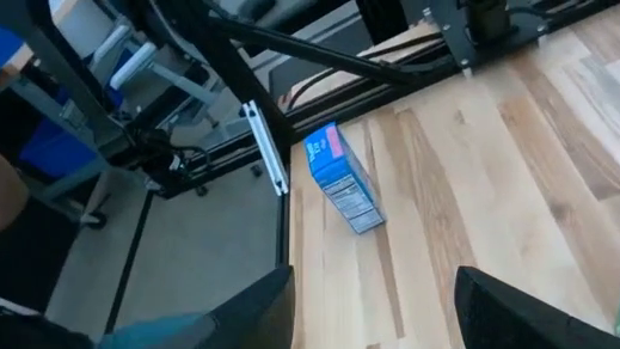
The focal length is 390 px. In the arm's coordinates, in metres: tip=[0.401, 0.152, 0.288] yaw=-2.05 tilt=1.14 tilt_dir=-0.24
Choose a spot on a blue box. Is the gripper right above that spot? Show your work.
Blue box: at (338, 172)
Where the gripper would land: below the picture
Gap right in the picture ~ -0.099 m
Gap up in the picture ~ 0.254 m
Picture right, in the arm's axes = (cos(yaw), sin(yaw)) = (cos(-2.05), sin(-2.05)) = (-0.461, -0.887)
Picture up, in the arm's axes = (-sin(yaw), cos(yaw)) = (0.887, -0.461)
Move = gap right * picture right + gap up * picture up = -0.099 * (-0.461, -0.887) + 0.254 * (0.887, -0.461) = (0.271, -0.029) m
Goal = tip + move = (0.401, 0.152) + (0.271, -0.029) = (0.672, 0.123) m
Length of the move = sqrt(0.271**2 + (-0.029)**2) = 0.273 m
Lined up (within 0.02 m)? 0.273 >= 0.02, so no
